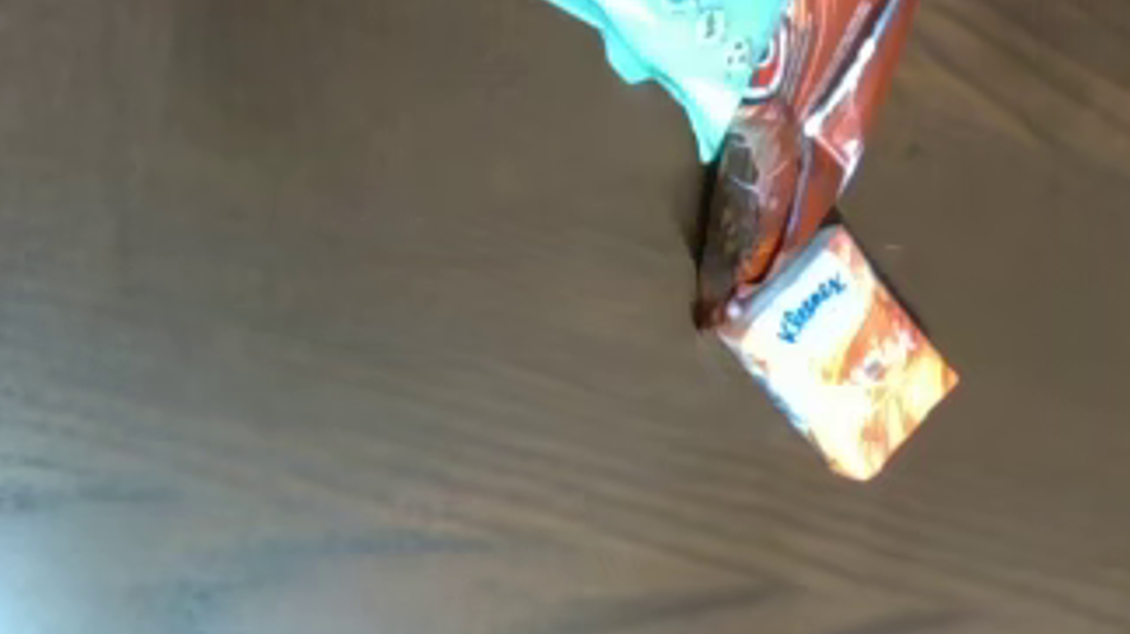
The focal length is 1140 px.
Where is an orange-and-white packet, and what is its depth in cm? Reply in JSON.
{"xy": [844, 362], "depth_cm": 37.5}
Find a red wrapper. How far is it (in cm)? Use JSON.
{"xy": [788, 155], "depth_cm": 36.3}
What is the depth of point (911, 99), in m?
0.409
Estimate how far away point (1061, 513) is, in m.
0.458
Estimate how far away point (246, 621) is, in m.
0.351
